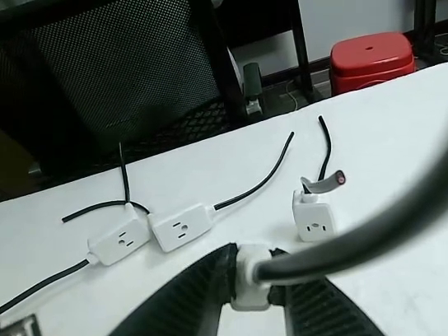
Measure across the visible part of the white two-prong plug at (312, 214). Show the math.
Physical size ~ 2.8 cm
Edge pixels: (295, 219), (330, 210)
Size in pixels = sqrt((330 - 295)**2 + (219 - 210)**2) = 36 px
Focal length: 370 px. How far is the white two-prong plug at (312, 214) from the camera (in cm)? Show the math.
Depth = focal length * physical size / size in pixels = 370 * 2.8 / 36 = 28.8 cm
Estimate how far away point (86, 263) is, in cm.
33.8
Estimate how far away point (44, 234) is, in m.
0.409
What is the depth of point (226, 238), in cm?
32.6
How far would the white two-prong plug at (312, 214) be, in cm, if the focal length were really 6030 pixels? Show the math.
Depth = focal length * physical size / size in pixels = 6030 * 2.8 / 36 = 469.0 cm
